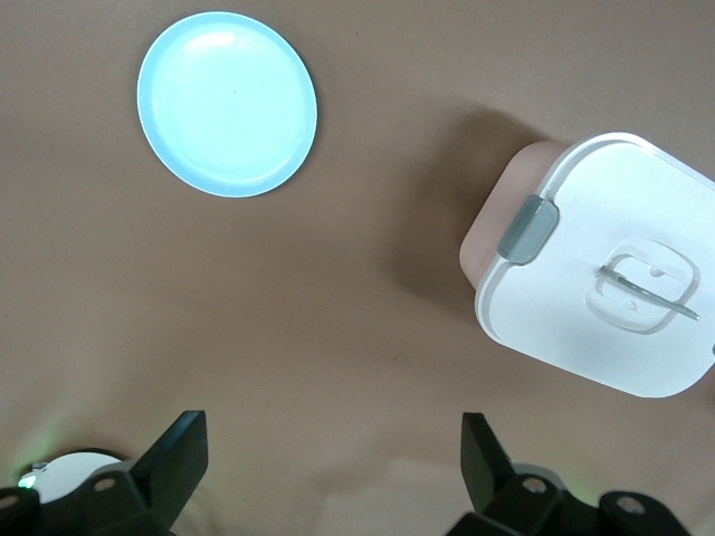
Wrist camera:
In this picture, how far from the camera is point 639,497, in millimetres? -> 96 mm, roughly.
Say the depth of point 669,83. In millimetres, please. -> Point 669,83 sits about 520 mm away.
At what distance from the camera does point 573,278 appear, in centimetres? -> Looks like 43 cm.
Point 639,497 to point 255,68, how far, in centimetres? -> ~48 cm
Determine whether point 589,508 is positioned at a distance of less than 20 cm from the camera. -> Yes
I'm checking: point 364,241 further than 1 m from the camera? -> No
